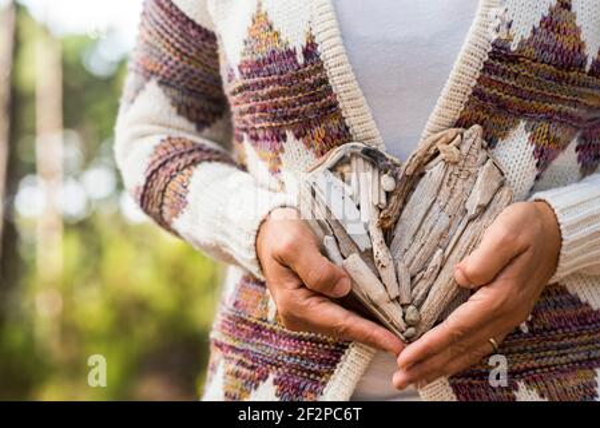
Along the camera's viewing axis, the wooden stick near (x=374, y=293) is 111 cm out.
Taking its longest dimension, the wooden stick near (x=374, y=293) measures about 7 cm.
